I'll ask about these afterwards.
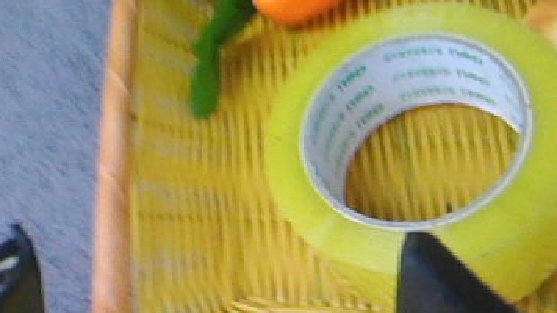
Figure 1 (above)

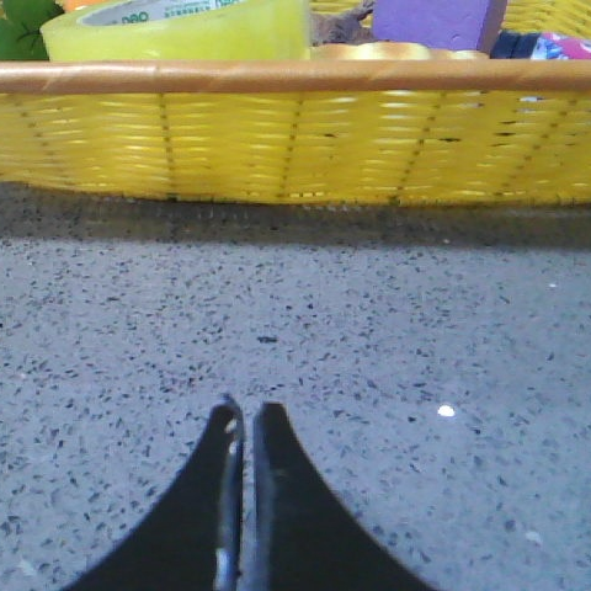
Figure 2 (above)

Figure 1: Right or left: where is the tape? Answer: Right
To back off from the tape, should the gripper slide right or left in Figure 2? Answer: Right
